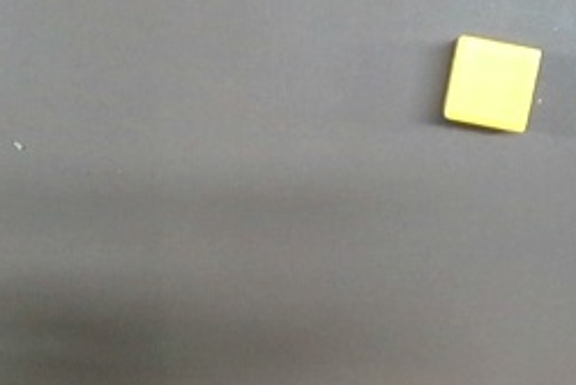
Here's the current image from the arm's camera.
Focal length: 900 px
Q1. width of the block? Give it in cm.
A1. 5.1 cm

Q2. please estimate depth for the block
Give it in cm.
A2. 53.4 cm

